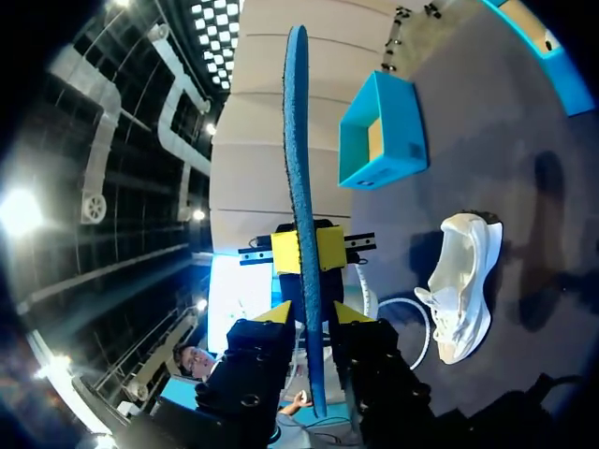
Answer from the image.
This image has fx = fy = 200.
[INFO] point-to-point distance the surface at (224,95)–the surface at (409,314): 6.85 meters.
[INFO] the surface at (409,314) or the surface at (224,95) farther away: The surface at (224,95).
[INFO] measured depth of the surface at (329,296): 0.21 meters.
